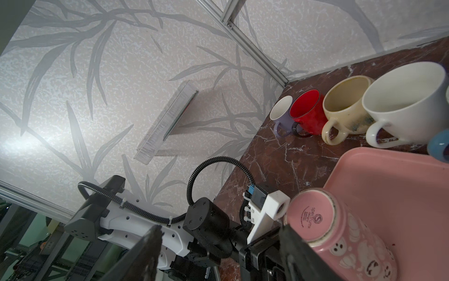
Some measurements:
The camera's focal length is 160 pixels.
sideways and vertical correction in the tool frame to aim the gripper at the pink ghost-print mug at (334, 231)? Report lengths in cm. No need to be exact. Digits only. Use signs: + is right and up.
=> (+12, -6)
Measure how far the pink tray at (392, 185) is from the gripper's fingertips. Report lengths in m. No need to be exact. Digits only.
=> 0.32
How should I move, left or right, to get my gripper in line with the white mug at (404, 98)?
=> right
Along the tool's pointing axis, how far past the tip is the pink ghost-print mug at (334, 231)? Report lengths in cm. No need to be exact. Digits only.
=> 4
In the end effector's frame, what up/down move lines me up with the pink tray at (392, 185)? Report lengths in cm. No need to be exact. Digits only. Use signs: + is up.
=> -9
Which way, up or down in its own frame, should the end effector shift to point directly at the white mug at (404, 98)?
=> up
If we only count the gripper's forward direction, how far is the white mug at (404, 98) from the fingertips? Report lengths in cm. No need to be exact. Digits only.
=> 19
